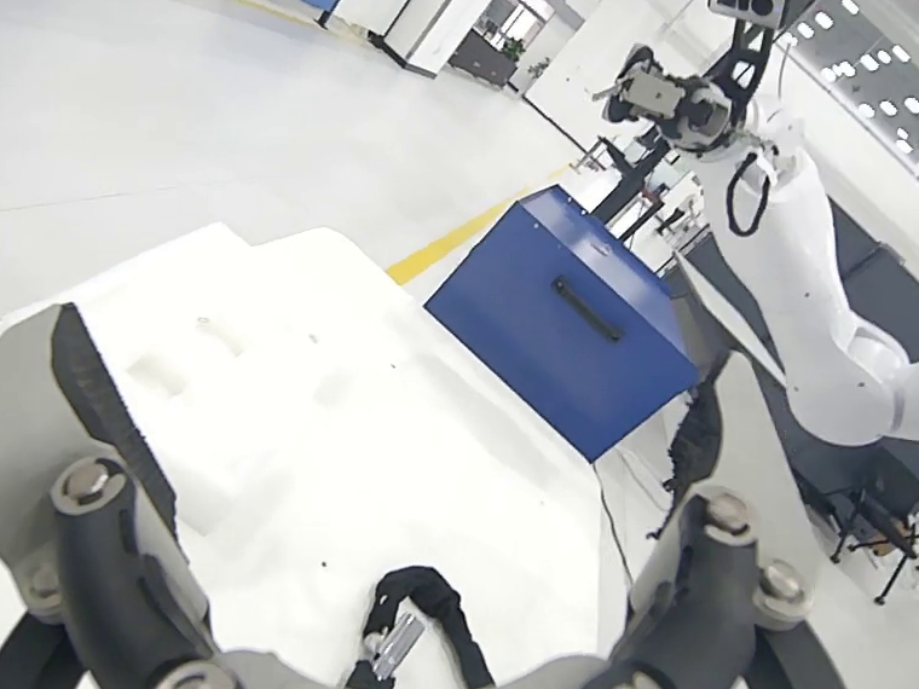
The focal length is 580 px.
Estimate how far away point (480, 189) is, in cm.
462.4
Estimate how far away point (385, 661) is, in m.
0.394
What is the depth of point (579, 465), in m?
0.892
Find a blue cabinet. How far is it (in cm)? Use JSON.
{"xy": [572, 330], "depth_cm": 93.8}
